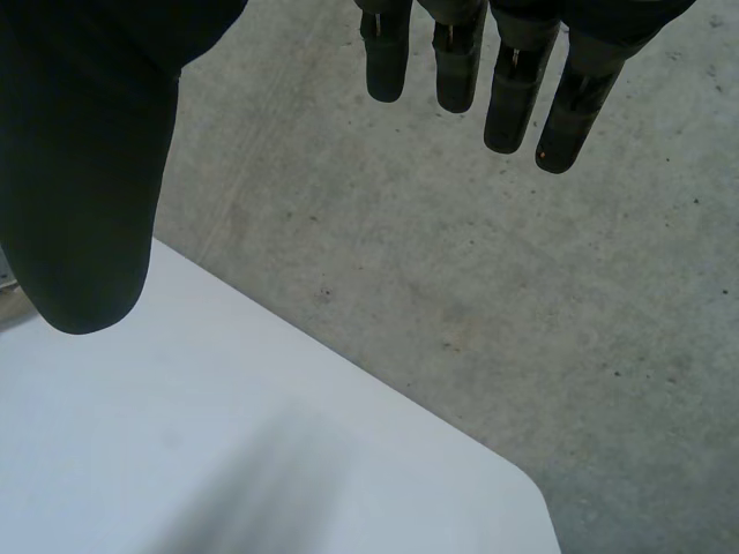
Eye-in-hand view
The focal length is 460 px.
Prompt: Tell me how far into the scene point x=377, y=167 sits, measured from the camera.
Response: about 669 millimetres

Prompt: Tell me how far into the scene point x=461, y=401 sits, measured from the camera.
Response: about 717 millimetres

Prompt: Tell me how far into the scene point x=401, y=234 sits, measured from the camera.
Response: about 682 millimetres

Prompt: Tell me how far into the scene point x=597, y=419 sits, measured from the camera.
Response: about 685 millimetres

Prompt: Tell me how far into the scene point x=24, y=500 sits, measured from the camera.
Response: about 296 millimetres

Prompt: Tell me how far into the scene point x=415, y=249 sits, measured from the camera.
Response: about 683 millimetres

